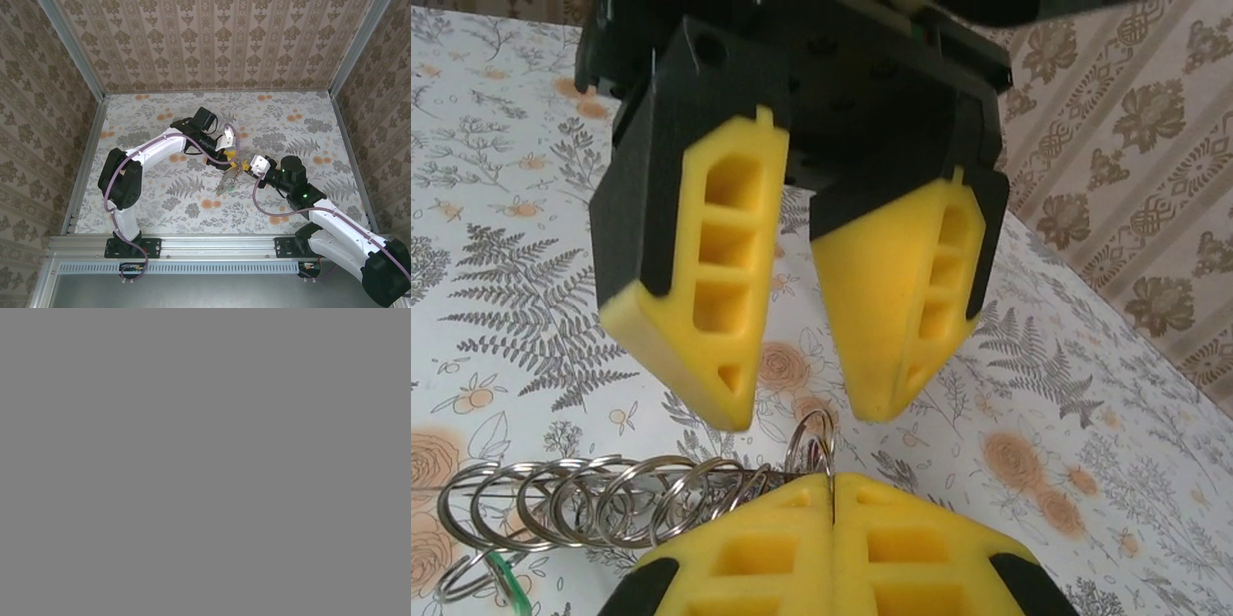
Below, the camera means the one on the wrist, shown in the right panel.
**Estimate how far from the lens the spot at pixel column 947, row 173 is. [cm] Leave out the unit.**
11.8

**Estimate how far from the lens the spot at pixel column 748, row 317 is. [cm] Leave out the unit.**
9.8

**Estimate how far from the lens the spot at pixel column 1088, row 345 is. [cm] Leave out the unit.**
47.1

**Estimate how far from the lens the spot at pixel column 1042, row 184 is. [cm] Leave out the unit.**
61.1

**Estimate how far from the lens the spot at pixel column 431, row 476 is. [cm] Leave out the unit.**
22.4

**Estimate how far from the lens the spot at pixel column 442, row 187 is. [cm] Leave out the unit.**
34.2

